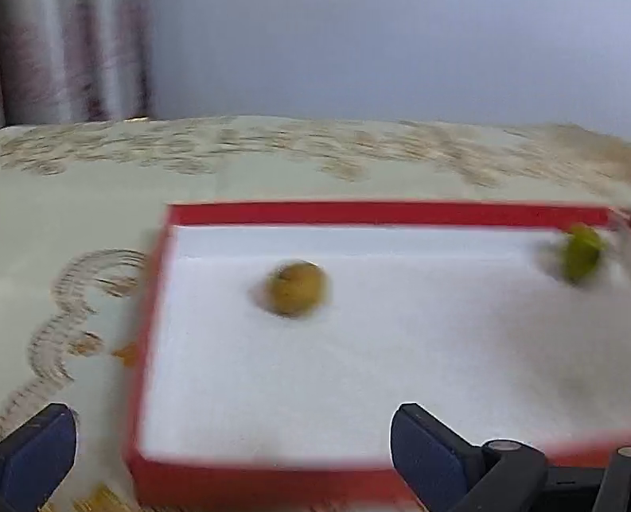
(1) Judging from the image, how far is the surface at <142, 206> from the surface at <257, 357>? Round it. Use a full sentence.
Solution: The Euclidean distance from the surface at <142, 206> to the surface at <257, 357> measures 0.17 m.
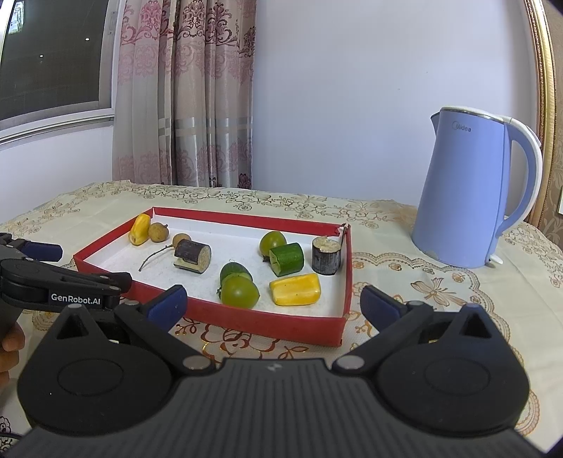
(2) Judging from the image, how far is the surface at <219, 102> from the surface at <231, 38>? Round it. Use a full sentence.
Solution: The Euclidean distance from the surface at <219, 102> to the surface at <231, 38> measures 0.31 m.
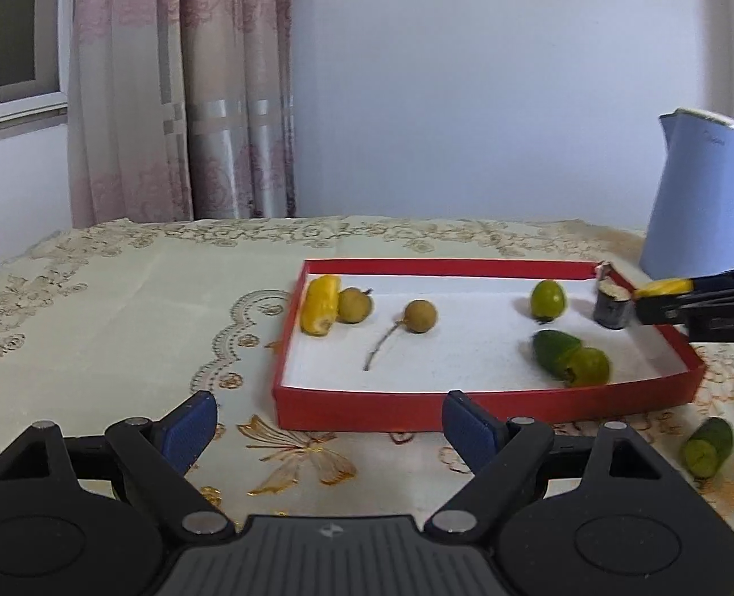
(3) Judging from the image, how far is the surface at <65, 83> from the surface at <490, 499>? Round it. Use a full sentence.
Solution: The Euclidean distance from the surface at <65, 83> to the surface at <490, 499> measures 1.03 m.
